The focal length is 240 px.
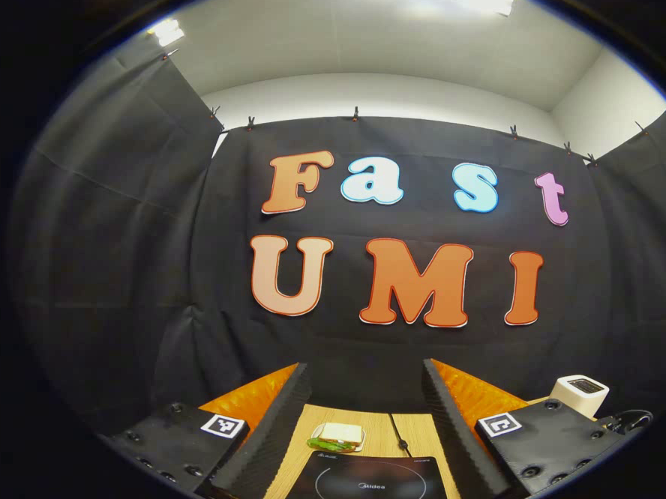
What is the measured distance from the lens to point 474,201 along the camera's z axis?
2.379ft

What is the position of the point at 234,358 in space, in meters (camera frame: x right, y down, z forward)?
(-0.402, 0.481, 0.801)

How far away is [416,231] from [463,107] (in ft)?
4.58

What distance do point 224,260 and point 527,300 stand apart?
1117 mm

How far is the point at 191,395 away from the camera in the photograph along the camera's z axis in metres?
0.62

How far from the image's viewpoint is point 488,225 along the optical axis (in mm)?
687

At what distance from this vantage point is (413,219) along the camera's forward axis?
0.77 m

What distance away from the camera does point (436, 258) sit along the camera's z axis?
2.332ft

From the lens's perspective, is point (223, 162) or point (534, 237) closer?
point (534, 237)

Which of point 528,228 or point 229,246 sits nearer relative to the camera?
point 528,228

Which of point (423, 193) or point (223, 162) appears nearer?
point (423, 193)

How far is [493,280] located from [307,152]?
0.93 m

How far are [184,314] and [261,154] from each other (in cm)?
84.3

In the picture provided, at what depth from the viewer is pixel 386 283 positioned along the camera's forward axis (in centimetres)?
73.4

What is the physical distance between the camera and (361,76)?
1.60 meters

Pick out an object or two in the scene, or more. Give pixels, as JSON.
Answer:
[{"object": "light wooden table", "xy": [289, 466]}, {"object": "small white box", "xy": [580, 394]}, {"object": "black induction cooktop", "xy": [367, 491]}, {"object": "thin black cable", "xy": [401, 441]}]

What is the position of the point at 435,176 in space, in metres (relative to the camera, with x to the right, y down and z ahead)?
(0.371, -0.311, 0.790)

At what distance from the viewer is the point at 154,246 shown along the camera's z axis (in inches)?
26.89
